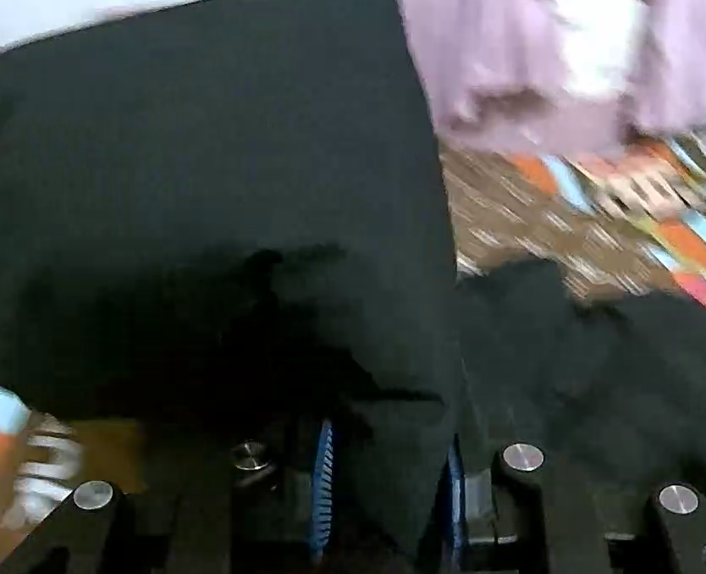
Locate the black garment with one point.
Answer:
(177, 196)

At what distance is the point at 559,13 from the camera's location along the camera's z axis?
1.137 meters

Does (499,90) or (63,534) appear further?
(499,90)

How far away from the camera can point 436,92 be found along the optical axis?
114.5 centimetres

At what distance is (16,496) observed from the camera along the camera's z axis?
29.1cm

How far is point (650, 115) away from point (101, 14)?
1501mm

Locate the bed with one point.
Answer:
[676, 230]

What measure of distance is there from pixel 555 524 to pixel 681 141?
1.493m

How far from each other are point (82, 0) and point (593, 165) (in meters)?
1.305

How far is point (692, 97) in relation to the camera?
3.970 ft

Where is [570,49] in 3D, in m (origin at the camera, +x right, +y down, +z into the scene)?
(0.585, -0.627, 1.192)

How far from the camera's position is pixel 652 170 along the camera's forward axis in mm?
1086

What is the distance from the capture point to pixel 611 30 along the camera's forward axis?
1174 mm

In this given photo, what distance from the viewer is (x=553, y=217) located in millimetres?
679

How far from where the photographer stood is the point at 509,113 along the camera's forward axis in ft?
4.160

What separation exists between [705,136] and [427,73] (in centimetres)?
82.6

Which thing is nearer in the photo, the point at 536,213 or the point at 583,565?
the point at 583,565

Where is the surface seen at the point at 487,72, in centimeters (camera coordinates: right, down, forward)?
(31.2, -49.7, 110.3)
